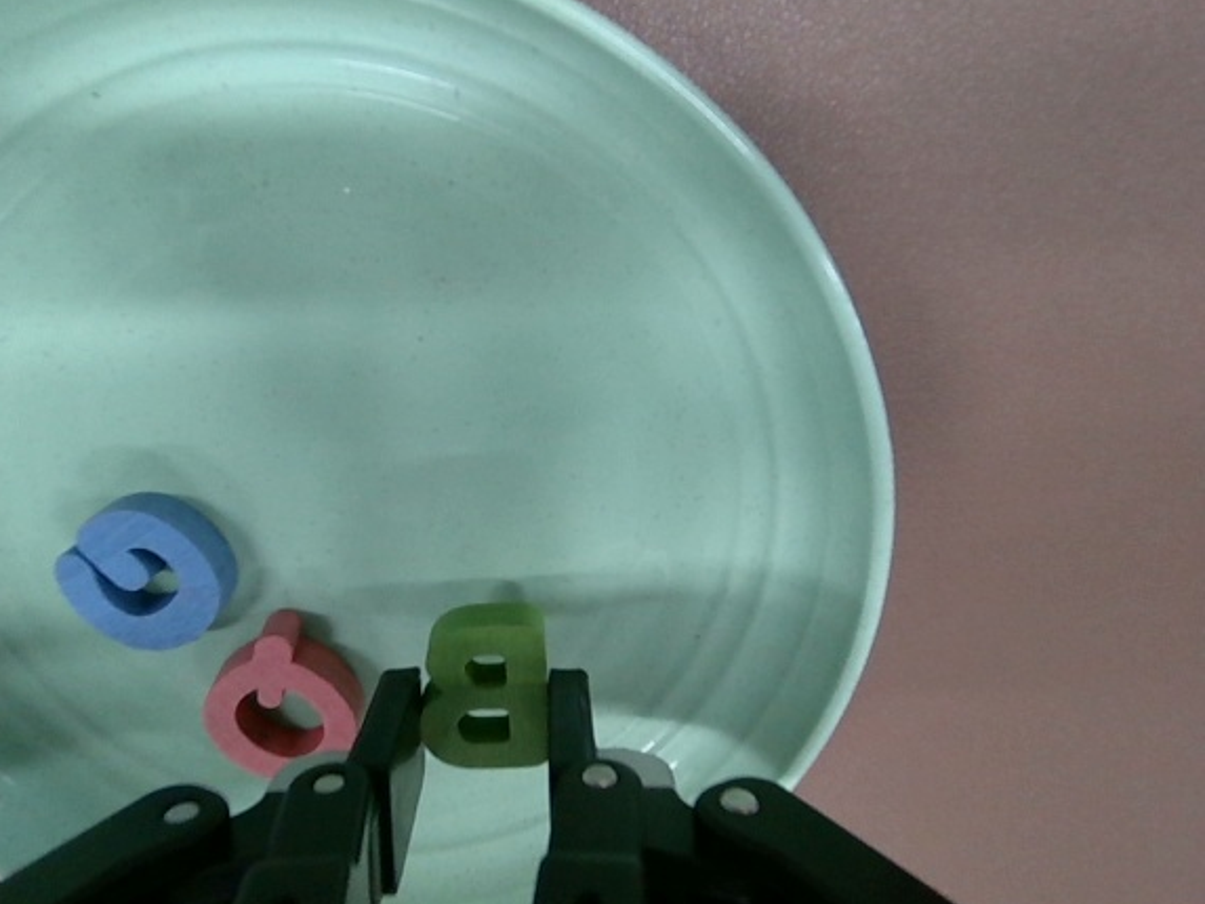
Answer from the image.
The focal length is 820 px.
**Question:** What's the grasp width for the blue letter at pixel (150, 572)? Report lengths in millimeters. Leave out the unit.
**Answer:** 31

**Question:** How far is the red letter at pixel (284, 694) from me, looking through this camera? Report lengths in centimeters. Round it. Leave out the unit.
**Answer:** 18

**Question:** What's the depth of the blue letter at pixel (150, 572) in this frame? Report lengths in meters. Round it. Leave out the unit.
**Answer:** 0.16

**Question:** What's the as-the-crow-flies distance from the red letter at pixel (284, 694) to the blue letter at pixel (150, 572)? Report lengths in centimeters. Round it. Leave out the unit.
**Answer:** 4

